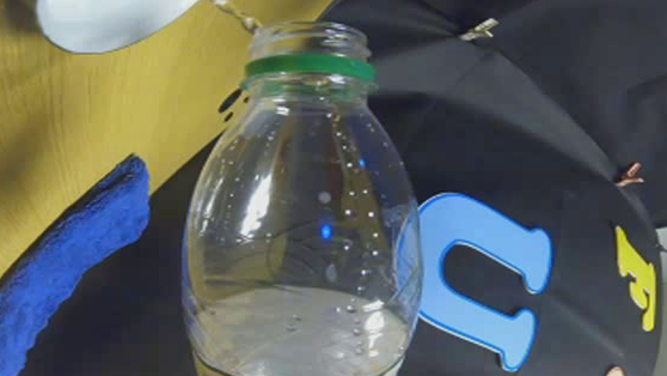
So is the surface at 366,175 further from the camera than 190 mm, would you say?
no
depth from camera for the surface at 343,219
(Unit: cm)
8.5 cm
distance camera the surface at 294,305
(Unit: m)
0.082 m
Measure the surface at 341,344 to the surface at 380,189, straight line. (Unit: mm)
45 mm
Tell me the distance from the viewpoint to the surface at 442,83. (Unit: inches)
25.1 in
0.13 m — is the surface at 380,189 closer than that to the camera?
yes
